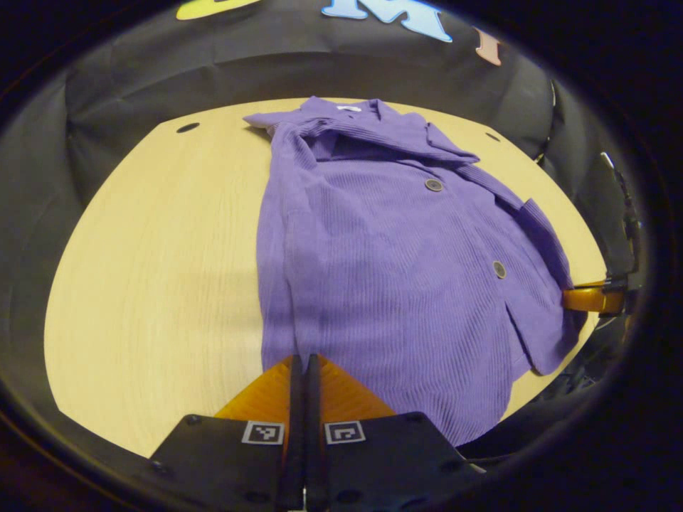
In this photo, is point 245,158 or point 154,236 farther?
point 245,158

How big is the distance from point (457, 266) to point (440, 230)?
0.045 metres

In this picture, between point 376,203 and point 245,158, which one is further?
point 245,158

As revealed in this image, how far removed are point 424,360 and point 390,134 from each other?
339 mm

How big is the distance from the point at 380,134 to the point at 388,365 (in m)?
0.275

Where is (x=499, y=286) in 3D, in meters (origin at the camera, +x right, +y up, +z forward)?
(0.147, -0.030, 0.171)

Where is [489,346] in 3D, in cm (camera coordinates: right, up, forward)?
(12.2, -7.8, 14.0)

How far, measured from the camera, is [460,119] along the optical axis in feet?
1.803

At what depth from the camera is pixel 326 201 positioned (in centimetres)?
20.6

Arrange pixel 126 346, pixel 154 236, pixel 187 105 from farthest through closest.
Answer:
pixel 187 105 > pixel 154 236 > pixel 126 346

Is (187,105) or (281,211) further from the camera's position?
(187,105)

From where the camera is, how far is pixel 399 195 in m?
0.230

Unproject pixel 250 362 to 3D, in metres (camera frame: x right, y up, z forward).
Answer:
(-0.058, -0.081, 0.127)

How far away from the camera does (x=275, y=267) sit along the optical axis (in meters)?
0.163

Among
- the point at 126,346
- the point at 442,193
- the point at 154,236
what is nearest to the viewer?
the point at 126,346

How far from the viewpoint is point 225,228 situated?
0.620 feet

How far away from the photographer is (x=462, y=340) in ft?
0.472

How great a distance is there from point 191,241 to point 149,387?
0.508 feet

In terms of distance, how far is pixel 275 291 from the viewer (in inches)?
6.00

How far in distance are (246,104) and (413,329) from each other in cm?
67.2

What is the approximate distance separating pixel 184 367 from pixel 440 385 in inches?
7.16

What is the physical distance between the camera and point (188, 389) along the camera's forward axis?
105 mm

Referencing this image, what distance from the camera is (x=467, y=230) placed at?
0.209m
